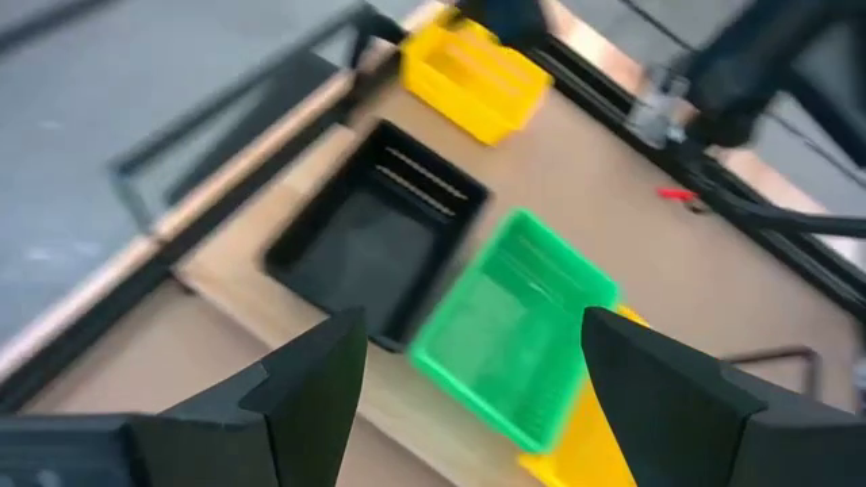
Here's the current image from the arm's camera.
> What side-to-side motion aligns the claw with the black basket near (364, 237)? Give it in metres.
left by 0.074m
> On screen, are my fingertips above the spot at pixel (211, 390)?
yes
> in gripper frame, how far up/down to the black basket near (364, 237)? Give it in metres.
down by 0.066m
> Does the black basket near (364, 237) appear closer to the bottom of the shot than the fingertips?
no
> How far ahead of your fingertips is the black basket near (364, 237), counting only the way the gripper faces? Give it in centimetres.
26.5cm
